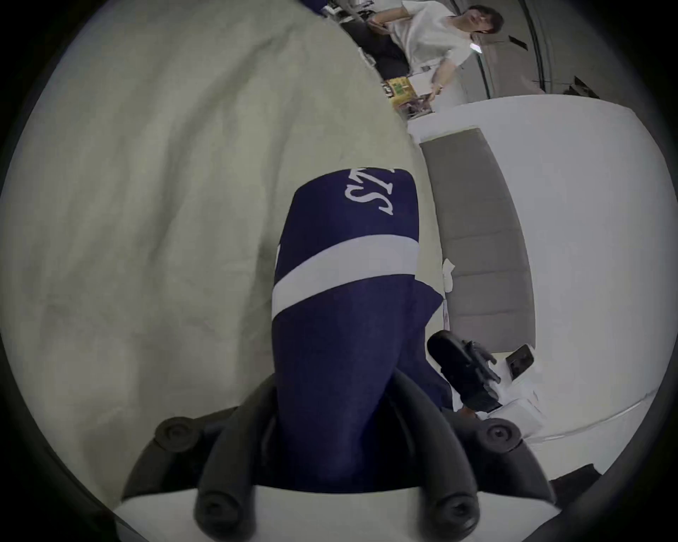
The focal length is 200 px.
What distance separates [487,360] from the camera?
180 mm

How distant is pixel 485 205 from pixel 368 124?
0.697 metres

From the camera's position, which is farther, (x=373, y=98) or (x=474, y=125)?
(x=474, y=125)

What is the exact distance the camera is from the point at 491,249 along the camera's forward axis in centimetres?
65.0

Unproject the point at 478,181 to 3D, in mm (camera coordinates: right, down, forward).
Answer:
(635, -415, 718)

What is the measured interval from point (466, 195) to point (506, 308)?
51.3 centimetres

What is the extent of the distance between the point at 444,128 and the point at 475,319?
1.236 metres

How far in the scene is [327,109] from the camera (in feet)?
0.629

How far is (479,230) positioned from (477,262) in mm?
140

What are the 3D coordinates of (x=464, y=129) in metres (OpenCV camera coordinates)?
(0.688, -0.781, 0.778)

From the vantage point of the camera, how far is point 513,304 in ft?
1.846

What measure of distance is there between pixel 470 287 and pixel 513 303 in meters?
0.190

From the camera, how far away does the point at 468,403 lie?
0.165 m

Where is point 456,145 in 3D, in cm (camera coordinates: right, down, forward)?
(61.4, -66.6, 80.4)

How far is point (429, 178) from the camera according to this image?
2.876 ft

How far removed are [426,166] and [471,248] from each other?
475 mm

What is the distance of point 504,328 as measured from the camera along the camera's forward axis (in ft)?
1.862

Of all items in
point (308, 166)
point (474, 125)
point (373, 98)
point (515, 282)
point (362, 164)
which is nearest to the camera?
point (308, 166)

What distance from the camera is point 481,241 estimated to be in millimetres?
682

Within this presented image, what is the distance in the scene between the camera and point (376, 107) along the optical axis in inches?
14.31

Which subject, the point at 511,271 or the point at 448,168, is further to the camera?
the point at 448,168

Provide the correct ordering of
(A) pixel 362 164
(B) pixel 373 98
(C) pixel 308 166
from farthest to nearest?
(B) pixel 373 98, (A) pixel 362 164, (C) pixel 308 166

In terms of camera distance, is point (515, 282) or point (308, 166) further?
point (515, 282)
